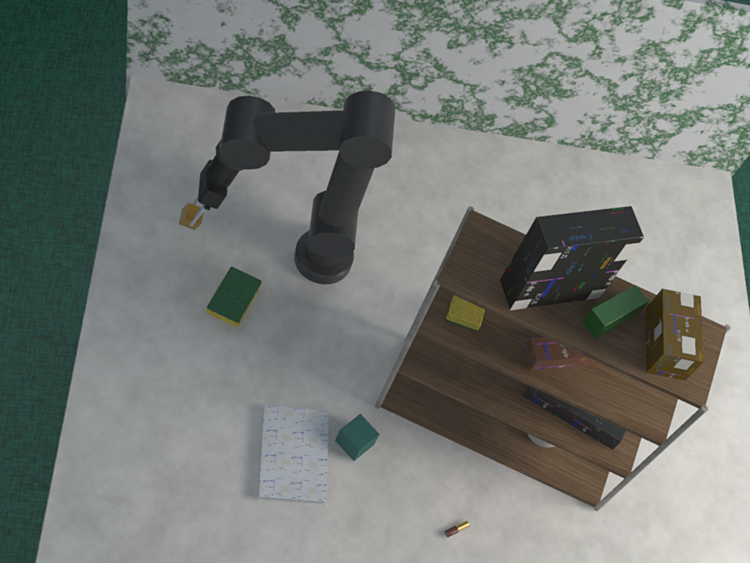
* **the battery seen at (457,528) ↔ the block seen at (190,215) distance:** 0.8 m
* **distance between point (676,454) and the cube seen at (357,437):** 0.7 m
* **the block seen at (190,215) range from camera:** 2.4 m
* **the battery seen at (457,528) distance from lens:** 2.3 m
* **depth reading for the cube seen at (357,437):** 2.3 m
* **straight-line distance the box seen at (570,256) to point (493,447):** 0.7 m
* **camera-to-box seen at (570,256) distance:** 1.8 m
